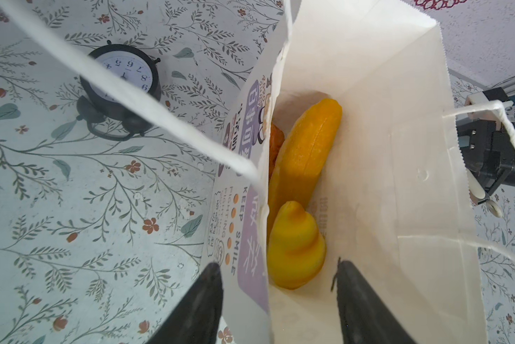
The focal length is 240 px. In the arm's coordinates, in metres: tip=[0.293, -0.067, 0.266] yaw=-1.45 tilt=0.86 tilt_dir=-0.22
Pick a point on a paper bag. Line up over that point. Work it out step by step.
Paper bag: at (364, 55)
Where the gripper would land: (211, 241)
Error right in the image ≈ 0.089 m
Error up in the image ≈ 0.145 m
Image right, in the arm's axes = (cos(yaw), sin(yaw)) = (cos(-1.45), sin(-1.45)) = (0.121, -0.993)
Image up, in the arm's axes = (-sin(yaw), cos(yaw)) = (0.993, 0.121)
Move = error right · image right + error up · image up = 0.089 · (0.121, -0.993) + 0.145 · (0.993, 0.121) = (0.155, -0.071) m
Goal = tip + move = (0.293, -0.067) + (0.155, -0.071) = (0.448, -0.138) m
Distance to move = √(0.155² + (-0.071)²) = 0.170 m
Lined up to begin with (within 0.02 m)? 0.170 ≥ 0.02, so no
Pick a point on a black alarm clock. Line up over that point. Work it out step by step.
Black alarm clock: at (123, 59)
Where the gripper would land: (211, 241)
Error right in the image ≈ -0.135 m
Error up in the image ≈ 0.216 m
Image right, in the arm's axes = (cos(yaw), sin(yaw)) = (cos(-1.45), sin(-1.45)) = (0.121, -0.993)
Image up, in the arm's axes = (-sin(yaw), cos(yaw)) = (0.993, 0.121)
Move = error right · image right + error up · image up = -0.135 · (0.121, -0.993) + 0.216 · (0.993, 0.121) = (0.198, 0.160) m
Goal = tip + move = (0.293, -0.067) + (0.198, 0.160) = (0.491, 0.093) m
Distance to move = √(0.198² + 0.160²) = 0.255 m
Lined up to begin with (within 0.02 m)? 0.255 ≥ 0.02, so no
